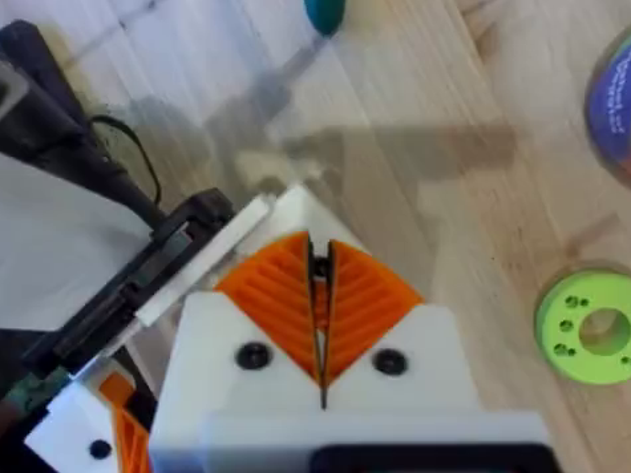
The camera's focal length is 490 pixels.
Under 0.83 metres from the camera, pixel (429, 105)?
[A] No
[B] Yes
[B] Yes
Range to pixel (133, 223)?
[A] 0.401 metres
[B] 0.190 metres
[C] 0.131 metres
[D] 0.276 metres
[B] 0.190 metres
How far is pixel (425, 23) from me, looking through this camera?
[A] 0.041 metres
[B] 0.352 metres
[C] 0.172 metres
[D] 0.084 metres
[B] 0.352 metres
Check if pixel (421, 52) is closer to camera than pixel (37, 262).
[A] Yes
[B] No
[B] No
